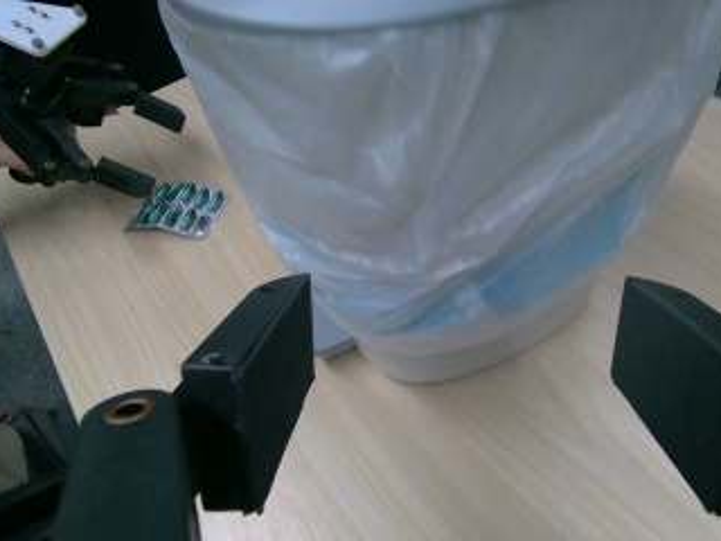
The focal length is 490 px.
Q: distance between the pill pack @ (183, 208) and the pale plastic liner @ (451, 149)? Tell me briefly. Answer: 359 millimeters or so.
Which lies at the greater depth: the pill pack or the pale plastic liner? Answer in a sentence. Answer: The more distant is the pill pack.
